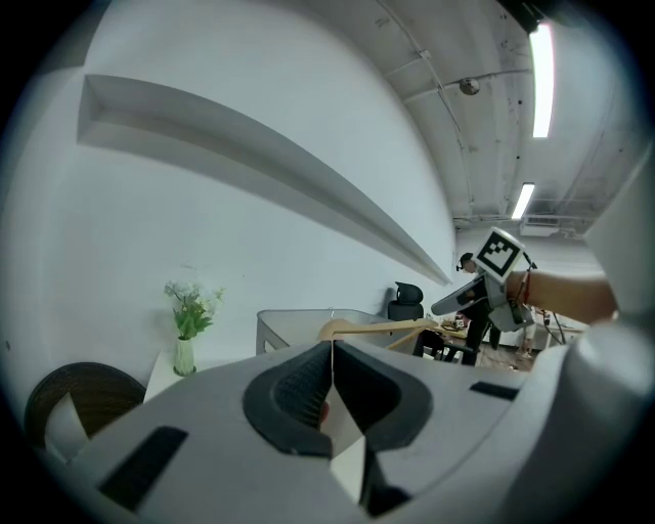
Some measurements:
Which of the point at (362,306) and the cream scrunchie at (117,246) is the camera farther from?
This photo doesn't show any cream scrunchie.
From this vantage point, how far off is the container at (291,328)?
36.3 cm
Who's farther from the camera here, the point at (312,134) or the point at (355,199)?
the point at (355,199)
